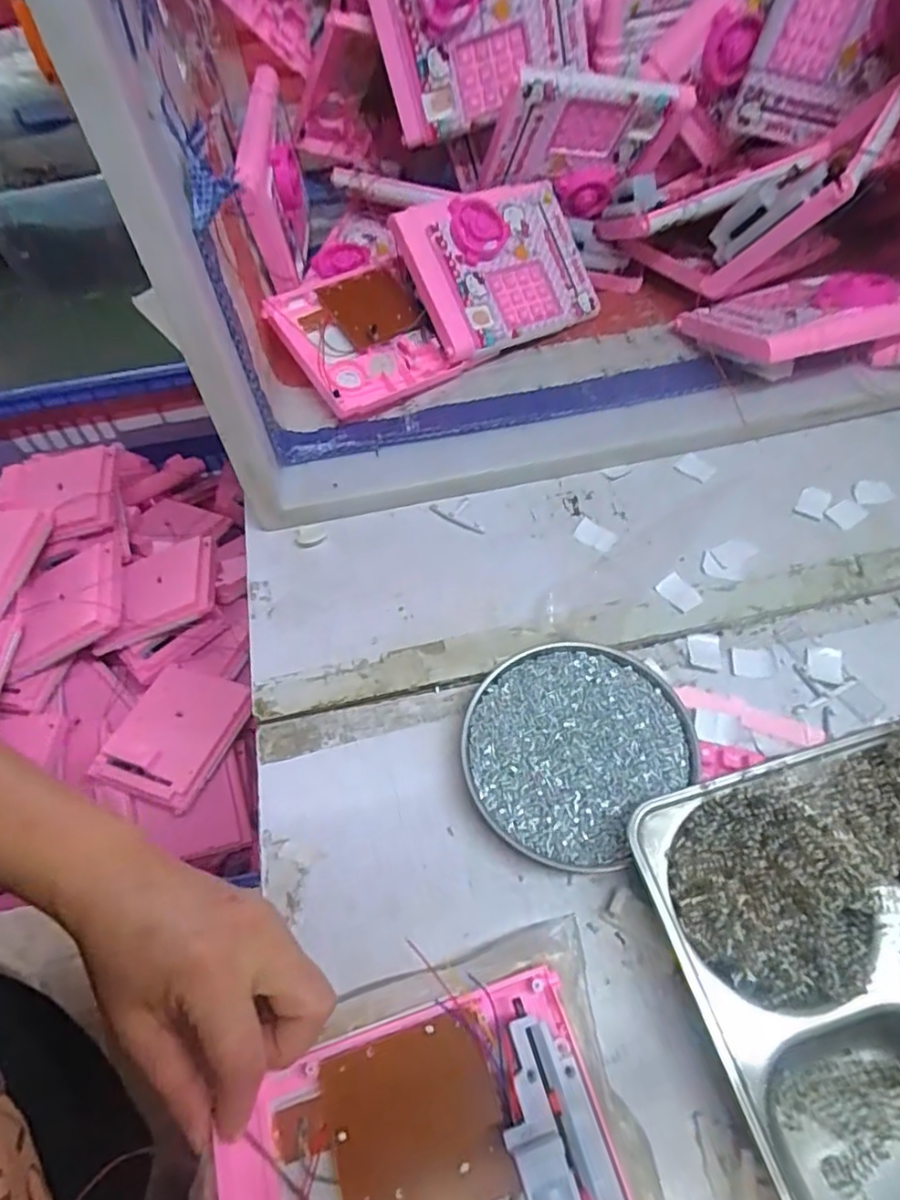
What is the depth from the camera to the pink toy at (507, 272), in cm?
55.9
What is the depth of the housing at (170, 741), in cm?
74.9
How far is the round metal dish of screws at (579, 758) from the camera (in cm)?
39.1
